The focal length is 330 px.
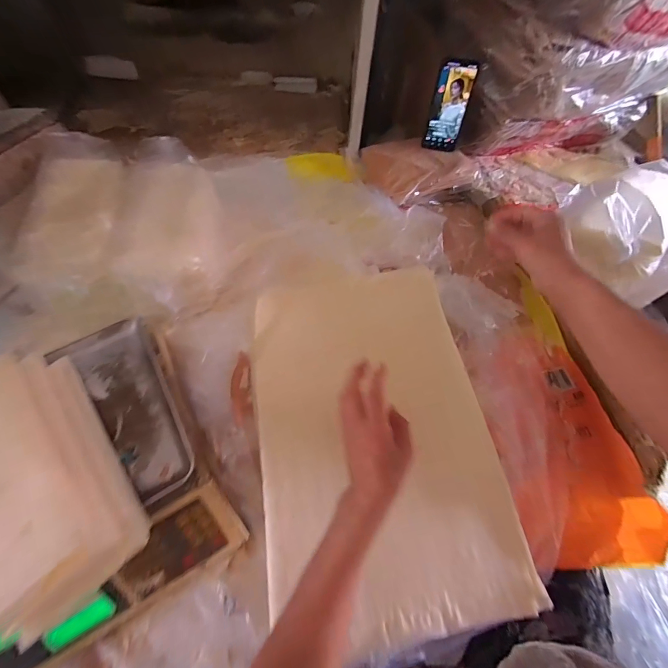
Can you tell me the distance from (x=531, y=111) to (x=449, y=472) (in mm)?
707

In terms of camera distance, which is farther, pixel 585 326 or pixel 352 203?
pixel 352 203

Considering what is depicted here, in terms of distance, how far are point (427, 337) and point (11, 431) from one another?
525 millimetres

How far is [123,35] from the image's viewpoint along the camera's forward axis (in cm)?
84.7

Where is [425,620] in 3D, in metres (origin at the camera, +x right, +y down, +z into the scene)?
(0.109, 0.341, 0.395)

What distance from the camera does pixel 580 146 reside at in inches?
31.51

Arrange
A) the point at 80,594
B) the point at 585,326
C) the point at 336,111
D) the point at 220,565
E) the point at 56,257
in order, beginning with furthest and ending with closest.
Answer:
the point at 336,111
the point at 56,257
the point at 220,565
the point at 585,326
the point at 80,594

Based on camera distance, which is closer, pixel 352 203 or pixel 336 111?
pixel 352 203

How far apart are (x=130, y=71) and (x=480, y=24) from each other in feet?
2.96

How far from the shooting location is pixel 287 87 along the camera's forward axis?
95.7 cm

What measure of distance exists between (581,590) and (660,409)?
321 mm

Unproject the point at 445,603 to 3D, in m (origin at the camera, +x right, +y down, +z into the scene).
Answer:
(0.136, 0.329, 0.405)

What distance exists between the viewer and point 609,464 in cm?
48.3

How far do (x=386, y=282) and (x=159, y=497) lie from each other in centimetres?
45.5

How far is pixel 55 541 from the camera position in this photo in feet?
0.83

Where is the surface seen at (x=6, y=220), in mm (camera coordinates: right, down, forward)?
(-512, -177, 494)

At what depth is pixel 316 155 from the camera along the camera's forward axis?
73.3cm

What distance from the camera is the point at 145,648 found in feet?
1.20

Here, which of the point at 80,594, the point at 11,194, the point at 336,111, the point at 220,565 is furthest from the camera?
the point at 336,111

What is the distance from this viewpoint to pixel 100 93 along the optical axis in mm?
886

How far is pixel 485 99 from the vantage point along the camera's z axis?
68.3 centimetres

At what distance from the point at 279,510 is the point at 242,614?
0.358 feet

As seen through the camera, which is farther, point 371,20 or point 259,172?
point 259,172
